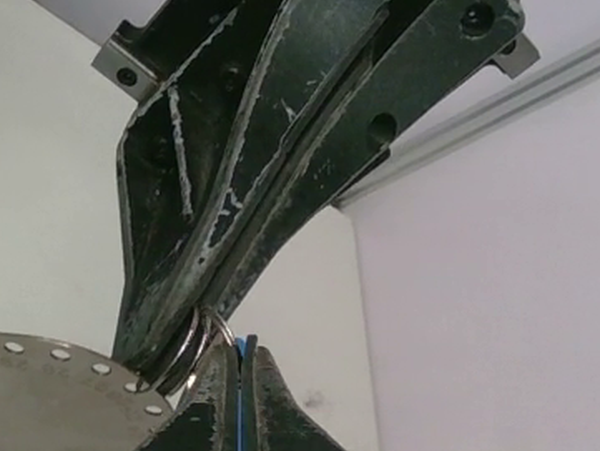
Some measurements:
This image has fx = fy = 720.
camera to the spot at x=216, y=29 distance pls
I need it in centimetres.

18.5

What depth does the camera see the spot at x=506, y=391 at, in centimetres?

84.1

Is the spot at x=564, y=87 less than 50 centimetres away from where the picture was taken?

no

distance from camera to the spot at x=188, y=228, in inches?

6.5

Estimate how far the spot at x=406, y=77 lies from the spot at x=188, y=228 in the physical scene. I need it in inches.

2.4

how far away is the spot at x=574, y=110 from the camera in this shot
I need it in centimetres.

93.9

